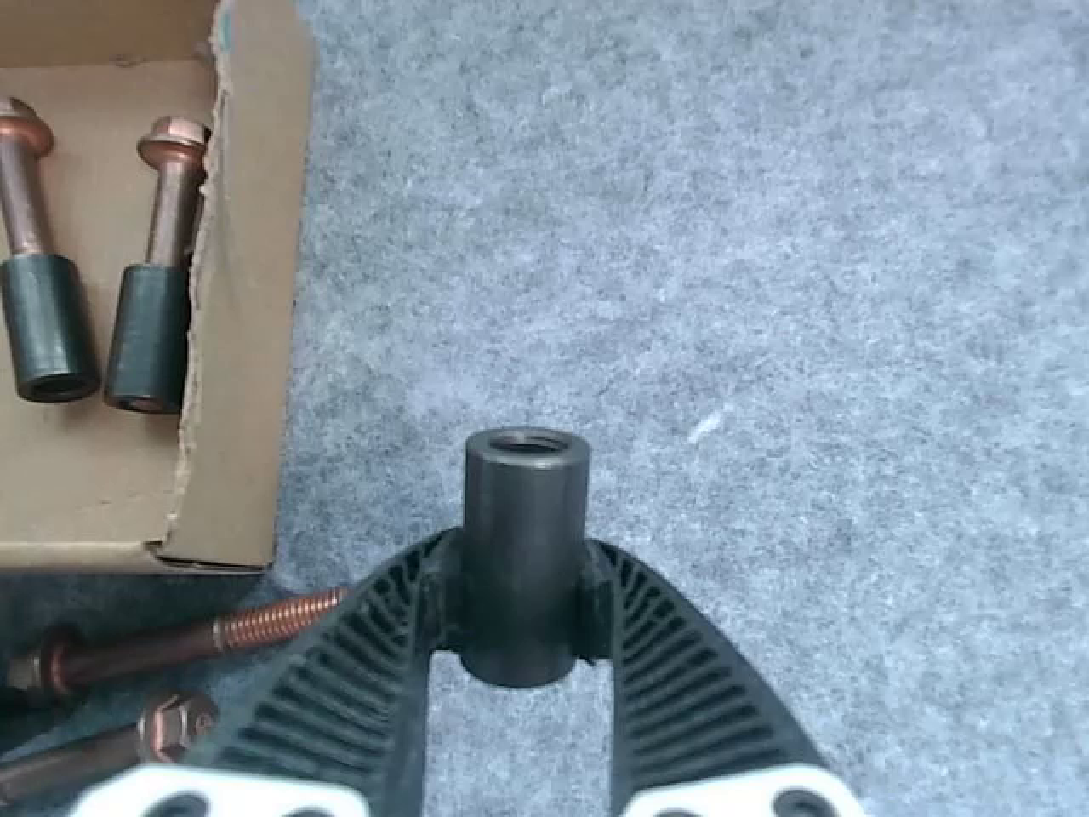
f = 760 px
check: width of the black sleeve < 0.29 in? Return a boolean.
=> false
Guess how far the loose bolts is from the lens. [inches]
=> 7 in
Guess how far the box is from the lens. [inches]
=> 7 in
Estimate the real-world distance between the loose bolts near (188, 644) and the black sleeve near (524, 543). [inches]
=> 4 in
